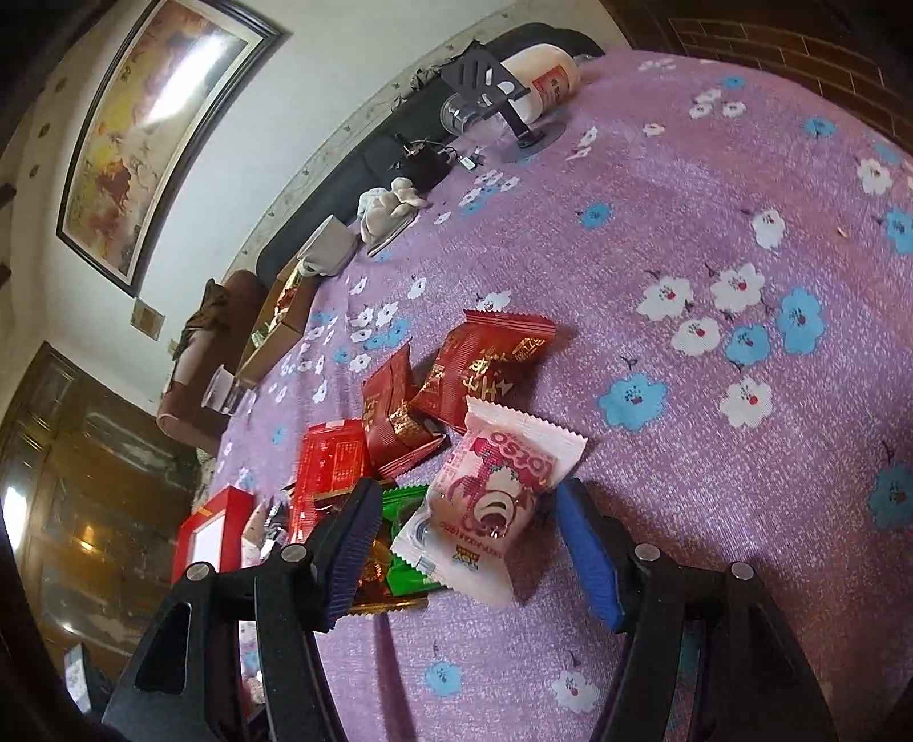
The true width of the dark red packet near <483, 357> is 3.9 cm.
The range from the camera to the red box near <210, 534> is 34.7 cm.
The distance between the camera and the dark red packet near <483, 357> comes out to 15.0 cm.
